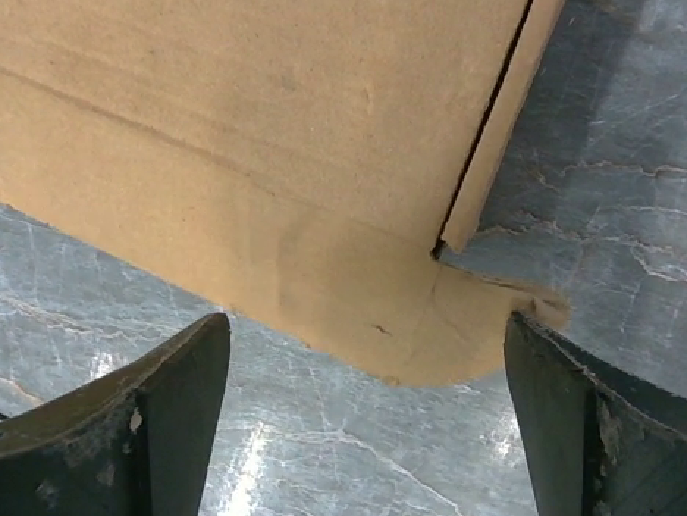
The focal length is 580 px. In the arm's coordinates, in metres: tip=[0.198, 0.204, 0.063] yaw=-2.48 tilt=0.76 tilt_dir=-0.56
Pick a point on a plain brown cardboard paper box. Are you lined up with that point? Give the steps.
Plain brown cardboard paper box: at (263, 100)
Going straight down, the gripper lands at: (370, 324)
Error right in the picture ≈ -0.025 m
Error up in the picture ≈ 0.057 m
Picture right, in the arm's axes = (cos(yaw), sin(yaw)) = (cos(-2.48), sin(-2.48)) = (-0.789, -0.614)
Picture up, in the arm's axes = (-sin(yaw), cos(yaw)) = (0.614, -0.789)
Move = error right · picture right + error up · picture up = -0.025 · (-0.789, -0.614) + 0.057 · (0.614, -0.789) = (0.055, -0.030) m
Target = tip + move = (0.198, 0.204) + (0.055, -0.030) = (0.253, 0.174) m
Length of the move = √(0.055² + (-0.030)²) = 0.063 m
Lined up (within 0.02 m)? 0.063 ≥ 0.02, so no
